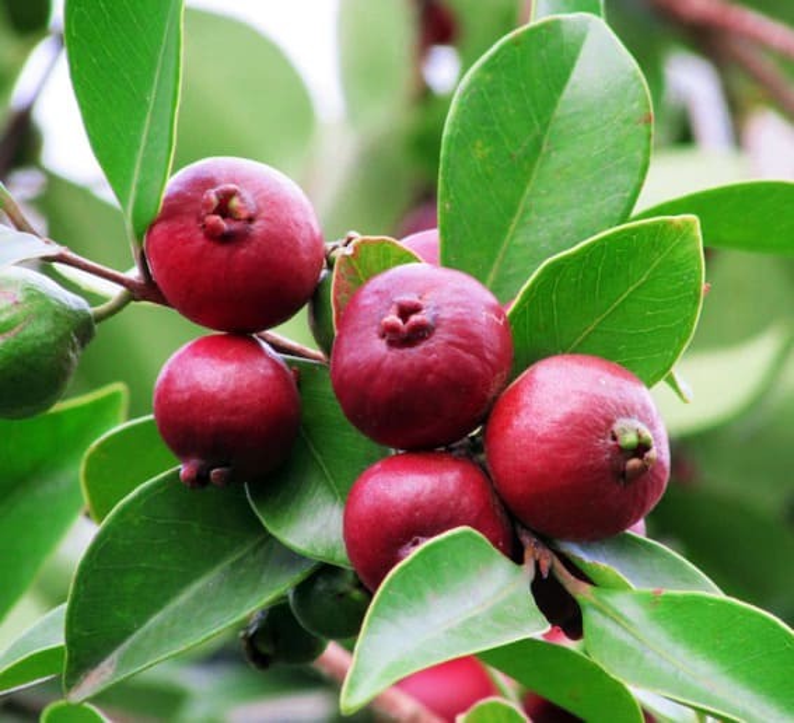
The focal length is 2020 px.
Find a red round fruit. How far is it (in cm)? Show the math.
Pixel: (577, 447)
Edge pixels: (524, 373), (630, 524)
Size in pixels = √((630 − 524)² + (524 − 373)²) = 184 px
True size ≈ 2.6 cm
Distance = focal length × true size ÷ size in pixels = 2020 × 2.6 ÷ 184 = 28.5 cm
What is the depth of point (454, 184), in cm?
31.5
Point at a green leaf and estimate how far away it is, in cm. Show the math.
Pixel: (539, 149)
Edge pixels: (475, 275), (604, 25)
Size in pixels = √((604 − 475)² + (275 − 25)²) = 281 px
True size ≈ 4.4 cm
Distance = focal length × true size ÷ size in pixels = 2020 × 4.4 ÷ 281 = 31.6 cm
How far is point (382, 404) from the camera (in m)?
0.29
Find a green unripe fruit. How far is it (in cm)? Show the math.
Pixel: (322, 314)
Edge pixels: (322, 272), (326, 355)
Size in pixels = √((326 − 322)² + (355 − 272)²) = 83 px
True size ≈ 1.3 cm
Distance = focal length × true size ÷ size in pixels = 2020 × 1.3 ÷ 83 = 31.6 cm
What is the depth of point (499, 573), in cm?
27.8
